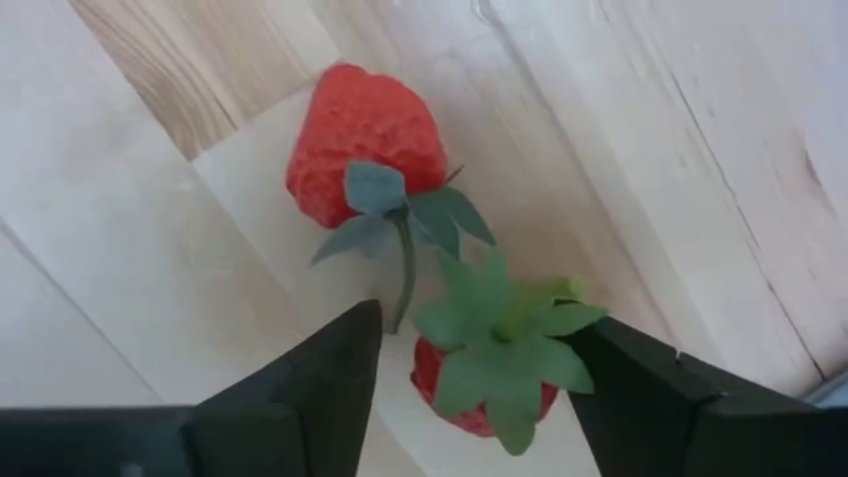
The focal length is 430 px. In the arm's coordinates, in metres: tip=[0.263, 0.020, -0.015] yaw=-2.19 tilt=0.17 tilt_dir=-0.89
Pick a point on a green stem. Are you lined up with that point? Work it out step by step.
Green stem: at (407, 265)
Where the gripper would land: (467, 314)
Offset right in the picture ≈ -0.014 m
Offset up in the picture ≈ 0.013 m
Picture right, in the arm's axes = (cos(yaw), sin(yaw)) = (cos(-2.19), sin(-2.19)) = (-0.580, -0.814)
Picture up, in the arm's axes = (-sin(yaw), cos(yaw)) = (0.814, -0.580)
Move = offset right × picture right + offset up × picture up = -0.014 × (-0.580, -0.814) + 0.013 × (0.814, -0.580) = (0.019, 0.004) m
Goal = tip + move = (0.263, 0.020) + (0.019, 0.004) = (0.282, 0.024) m
Distance to move = √(0.019² + 0.004²) = 0.019 m
Lined up (within 0.02 m)? 0.019 < 0.02, so yes
